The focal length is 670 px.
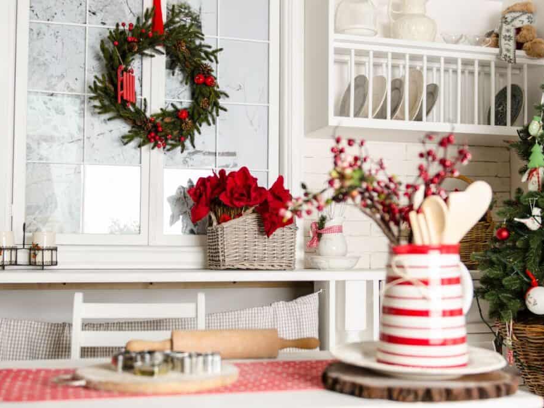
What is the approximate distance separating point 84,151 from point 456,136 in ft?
5.26

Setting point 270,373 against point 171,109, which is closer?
point 270,373

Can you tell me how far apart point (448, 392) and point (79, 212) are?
6.48 feet

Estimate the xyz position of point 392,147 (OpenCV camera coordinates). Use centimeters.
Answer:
(55, -26, 311)

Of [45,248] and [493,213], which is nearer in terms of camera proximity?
[45,248]

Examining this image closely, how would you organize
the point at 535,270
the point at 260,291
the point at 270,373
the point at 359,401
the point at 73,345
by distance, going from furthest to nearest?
the point at 260,291
the point at 535,270
the point at 73,345
the point at 270,373
the point at 359,401

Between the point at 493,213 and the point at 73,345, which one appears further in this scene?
the point at 493,213

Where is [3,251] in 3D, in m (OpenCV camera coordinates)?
(-1.01, 0.18, 2.52)

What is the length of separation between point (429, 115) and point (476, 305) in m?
0.88

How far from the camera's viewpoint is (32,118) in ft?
9.00

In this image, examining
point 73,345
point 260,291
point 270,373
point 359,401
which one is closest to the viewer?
point 359,401

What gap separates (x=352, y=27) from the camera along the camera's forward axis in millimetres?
2885

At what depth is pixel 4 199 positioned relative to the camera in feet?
8.69

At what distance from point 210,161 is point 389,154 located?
0.83 meters

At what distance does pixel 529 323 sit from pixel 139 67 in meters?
1.86

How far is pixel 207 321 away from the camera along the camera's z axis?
8.32ft

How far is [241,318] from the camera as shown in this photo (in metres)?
2.58

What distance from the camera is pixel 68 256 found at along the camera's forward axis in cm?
270

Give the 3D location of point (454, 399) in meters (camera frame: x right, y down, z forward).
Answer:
(0.31, 0.33, 1.15)

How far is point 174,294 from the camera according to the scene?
2.79 m

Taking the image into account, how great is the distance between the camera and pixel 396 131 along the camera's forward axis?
9.38 ft

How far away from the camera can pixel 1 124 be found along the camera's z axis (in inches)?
105

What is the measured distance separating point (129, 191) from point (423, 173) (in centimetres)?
178
